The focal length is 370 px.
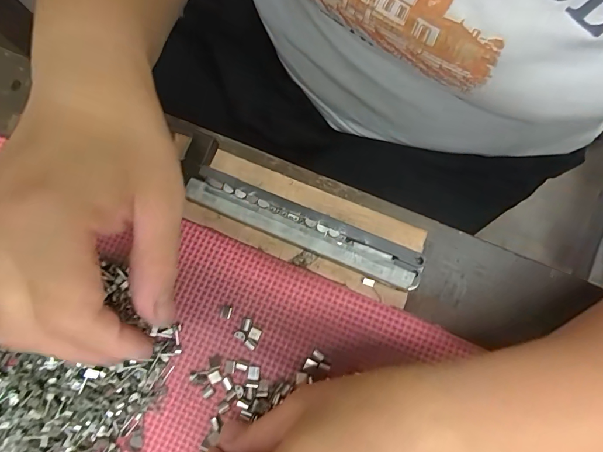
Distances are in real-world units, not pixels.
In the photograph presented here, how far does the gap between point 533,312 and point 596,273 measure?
0.67 meters

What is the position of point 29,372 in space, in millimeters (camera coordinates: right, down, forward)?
(-143, 77, 196)

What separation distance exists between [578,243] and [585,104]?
76.2 cm

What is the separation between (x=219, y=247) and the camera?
0.22 metres

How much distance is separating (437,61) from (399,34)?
24mm

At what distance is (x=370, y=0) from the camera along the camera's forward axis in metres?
0.19

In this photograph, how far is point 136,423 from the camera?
0.21 metres

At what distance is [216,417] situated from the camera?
0.674 ft

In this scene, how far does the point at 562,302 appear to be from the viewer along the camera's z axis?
0.21m

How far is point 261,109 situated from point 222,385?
9.69 inches

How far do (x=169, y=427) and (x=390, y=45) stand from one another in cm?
24.7

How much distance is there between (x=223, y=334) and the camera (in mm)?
213

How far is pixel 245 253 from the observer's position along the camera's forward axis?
222 mm

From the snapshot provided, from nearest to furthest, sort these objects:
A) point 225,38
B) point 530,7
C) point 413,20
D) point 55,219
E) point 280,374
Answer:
point 55,219, point 530,7, point 413,20, point 280,374, point 225,38

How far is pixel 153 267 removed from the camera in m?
0.16

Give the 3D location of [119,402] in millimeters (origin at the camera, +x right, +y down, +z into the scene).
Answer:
(-99, 95, 202)

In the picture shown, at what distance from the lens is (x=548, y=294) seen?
0.21 m

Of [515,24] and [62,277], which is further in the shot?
[515,24]

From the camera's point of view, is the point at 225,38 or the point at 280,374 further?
the point at 225,38

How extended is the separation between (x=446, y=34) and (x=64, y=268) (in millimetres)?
194

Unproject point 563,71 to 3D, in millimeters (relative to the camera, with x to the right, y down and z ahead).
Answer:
(120, -71, 171)

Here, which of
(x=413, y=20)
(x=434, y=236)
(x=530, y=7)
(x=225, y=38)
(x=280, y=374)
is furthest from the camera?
(x=225, y=38)

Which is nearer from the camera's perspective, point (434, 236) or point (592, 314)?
point (592, 314)
